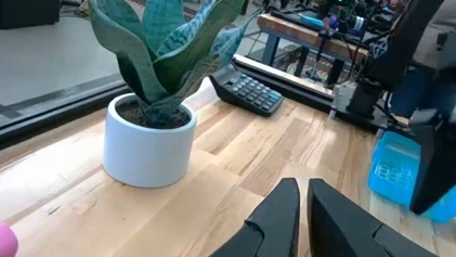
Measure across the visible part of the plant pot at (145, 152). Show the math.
Real size: about 9.3 cm
Edges: (105, 134), (190, 150)
Size in pixels = sqrt((190 - 105)^2 + (150 - 134)^2) = 86 px
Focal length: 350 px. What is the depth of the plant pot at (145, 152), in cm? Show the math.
Distance from the camera = focal length * real size / size in pixels = 350 * 9.3 / 86 = 37.8 cm
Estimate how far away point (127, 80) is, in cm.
36.0
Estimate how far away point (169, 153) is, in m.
0.39
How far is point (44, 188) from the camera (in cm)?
34.9
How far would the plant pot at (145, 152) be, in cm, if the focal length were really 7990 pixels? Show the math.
Distance from the camera = focal length * real size / size in pixels = 7990 * 9.3 / 86 = 864.0 cm
